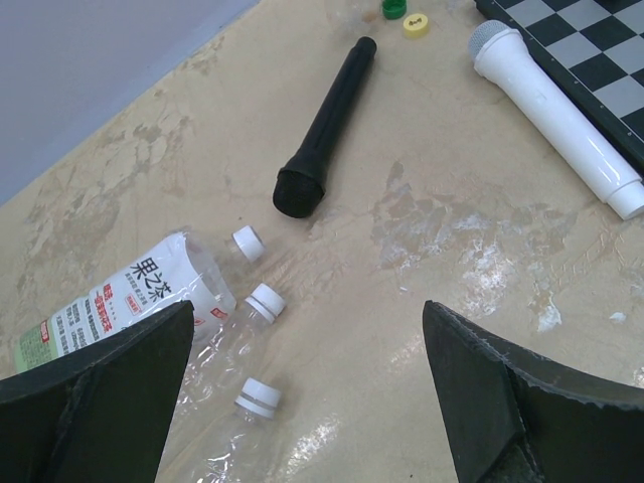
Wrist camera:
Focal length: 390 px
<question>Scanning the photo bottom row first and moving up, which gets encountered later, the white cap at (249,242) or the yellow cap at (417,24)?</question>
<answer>The yellow cap</answer>
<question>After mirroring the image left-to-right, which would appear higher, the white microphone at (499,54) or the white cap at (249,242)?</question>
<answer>The white microphone</answer>
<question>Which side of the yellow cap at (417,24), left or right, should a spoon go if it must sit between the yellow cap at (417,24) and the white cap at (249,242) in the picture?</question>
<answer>Left</answer>
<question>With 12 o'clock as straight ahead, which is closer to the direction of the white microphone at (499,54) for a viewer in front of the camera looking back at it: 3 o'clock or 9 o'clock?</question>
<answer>9 o'clock</answer>
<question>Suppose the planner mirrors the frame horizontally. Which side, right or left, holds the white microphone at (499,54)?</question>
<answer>Left</answer>
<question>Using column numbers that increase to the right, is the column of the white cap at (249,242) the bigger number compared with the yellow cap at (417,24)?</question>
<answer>No</answer>
